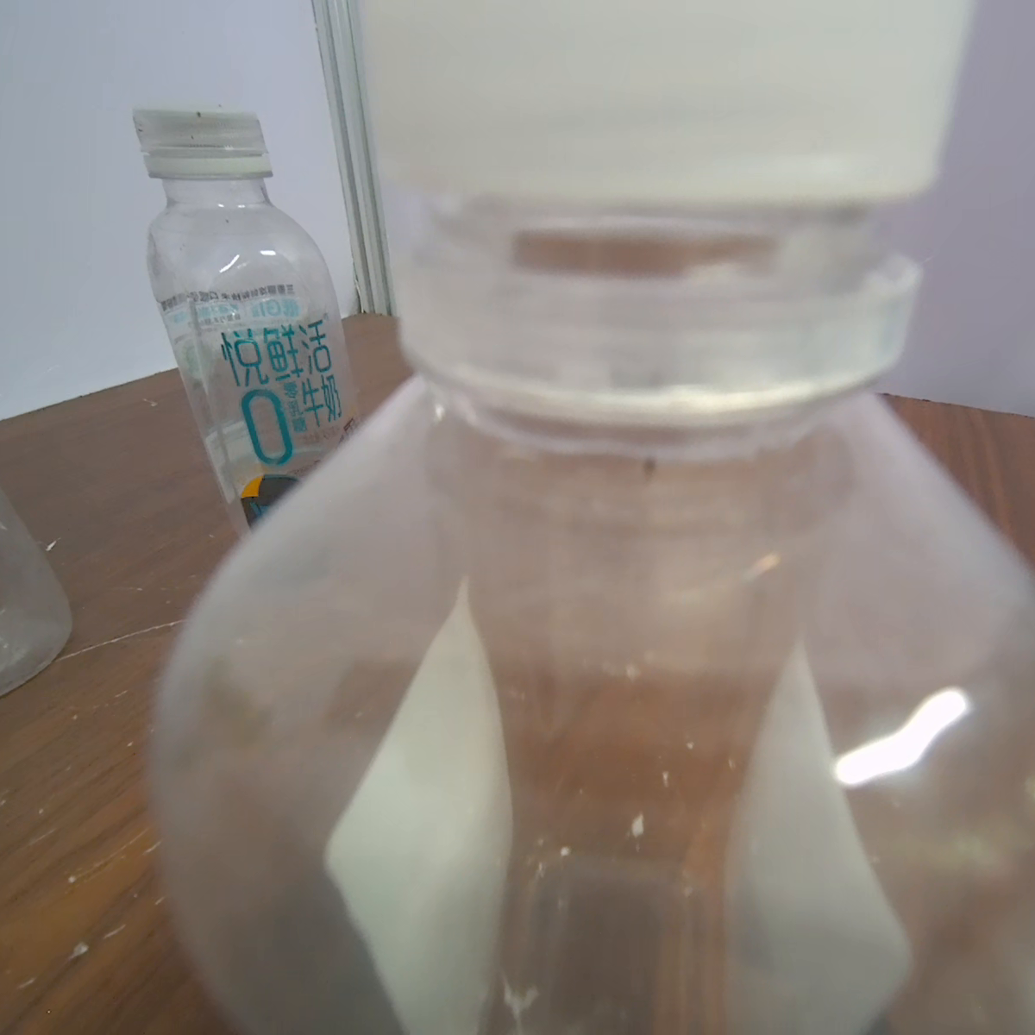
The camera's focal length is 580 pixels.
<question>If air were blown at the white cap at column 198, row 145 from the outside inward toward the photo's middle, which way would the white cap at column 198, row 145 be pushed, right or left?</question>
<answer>right</answer>
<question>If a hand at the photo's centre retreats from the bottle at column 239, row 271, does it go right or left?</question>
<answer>right</answer>
